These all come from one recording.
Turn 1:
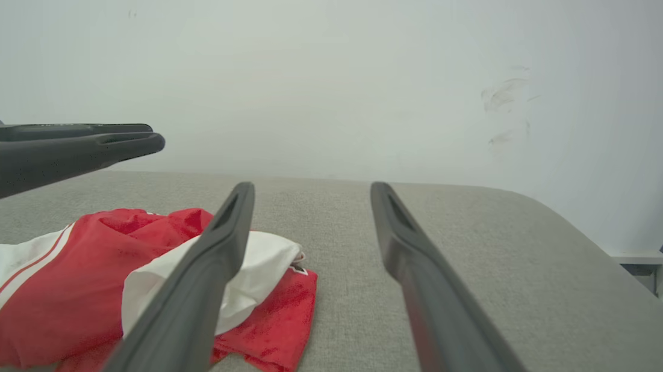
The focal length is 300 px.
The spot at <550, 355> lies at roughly 23.1 centimetres from the camera.
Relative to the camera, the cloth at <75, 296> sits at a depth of 19.7 centimetres.
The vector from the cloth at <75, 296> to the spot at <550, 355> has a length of 35.5 centimetres.
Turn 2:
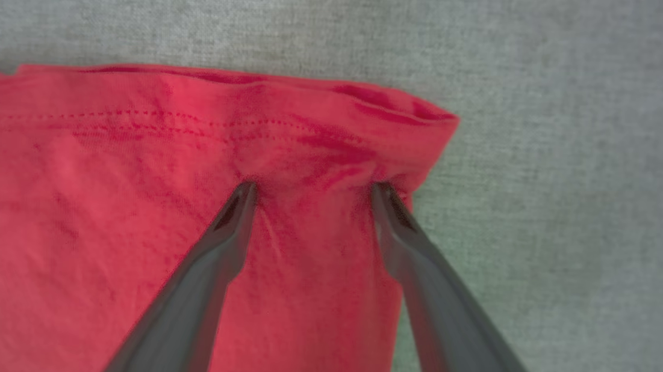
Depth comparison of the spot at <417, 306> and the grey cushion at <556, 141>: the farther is the grey cushion at <556, 141>.
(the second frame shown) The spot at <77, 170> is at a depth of 9.6 centimetres.
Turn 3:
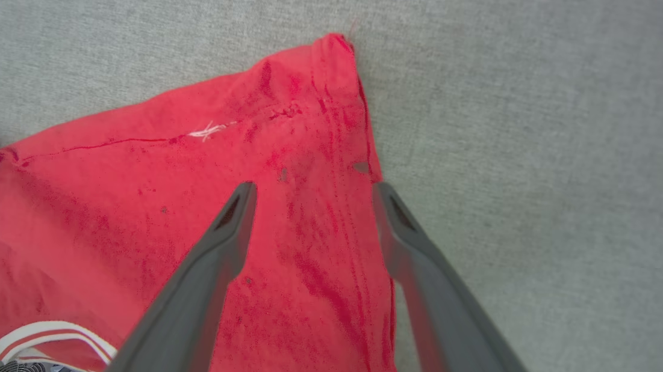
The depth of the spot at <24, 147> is 15.3 centimetres.
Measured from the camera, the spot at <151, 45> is 13.9 centimetres away.
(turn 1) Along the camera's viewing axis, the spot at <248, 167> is 66.5 centimetres out.
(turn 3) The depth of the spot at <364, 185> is 14.7 centimetres.
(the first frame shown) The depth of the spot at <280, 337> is 20.6 centimetres.
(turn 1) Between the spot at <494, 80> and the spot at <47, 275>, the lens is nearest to the spot at <47, 275>.
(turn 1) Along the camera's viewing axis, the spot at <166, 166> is 66.5 centimetres out.
